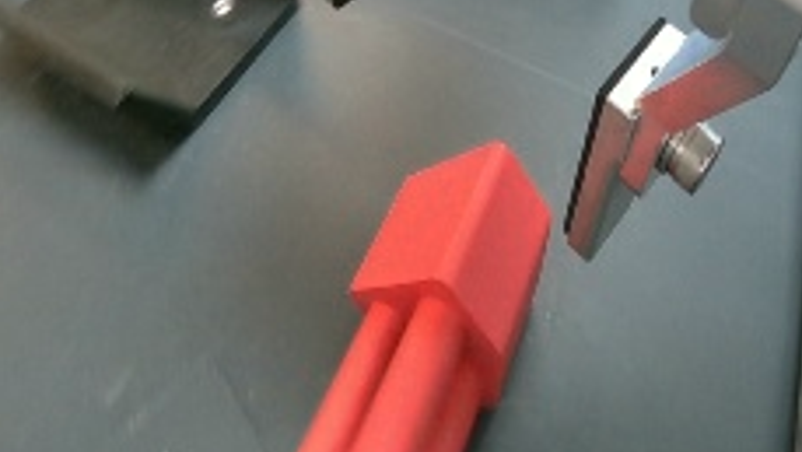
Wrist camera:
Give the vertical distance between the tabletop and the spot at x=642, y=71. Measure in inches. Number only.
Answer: 4.0
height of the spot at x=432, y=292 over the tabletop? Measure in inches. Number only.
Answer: 1.9
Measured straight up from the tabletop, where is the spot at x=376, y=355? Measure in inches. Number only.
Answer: 1.0
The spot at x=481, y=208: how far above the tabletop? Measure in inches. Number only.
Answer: 2.2
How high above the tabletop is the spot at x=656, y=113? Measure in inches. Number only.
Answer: 4.1
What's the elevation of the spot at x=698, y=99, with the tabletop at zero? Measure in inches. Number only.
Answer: 4.3
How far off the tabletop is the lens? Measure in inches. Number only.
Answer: 7.0
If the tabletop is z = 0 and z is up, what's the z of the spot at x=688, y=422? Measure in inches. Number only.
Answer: 0.0
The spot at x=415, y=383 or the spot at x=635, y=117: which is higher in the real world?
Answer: spot at x=635, y=117
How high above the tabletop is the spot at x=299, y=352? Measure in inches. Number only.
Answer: 0.0
